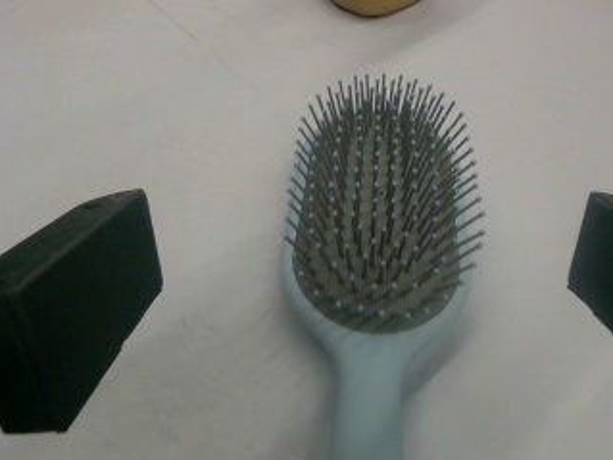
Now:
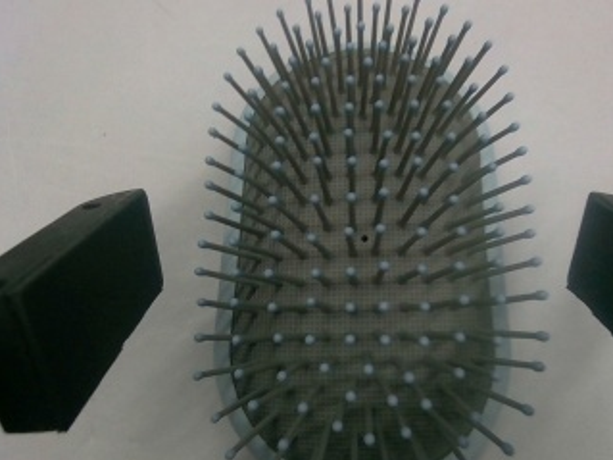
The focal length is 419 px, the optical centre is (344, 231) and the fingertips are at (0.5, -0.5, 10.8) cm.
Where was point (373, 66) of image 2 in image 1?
[393, 122]
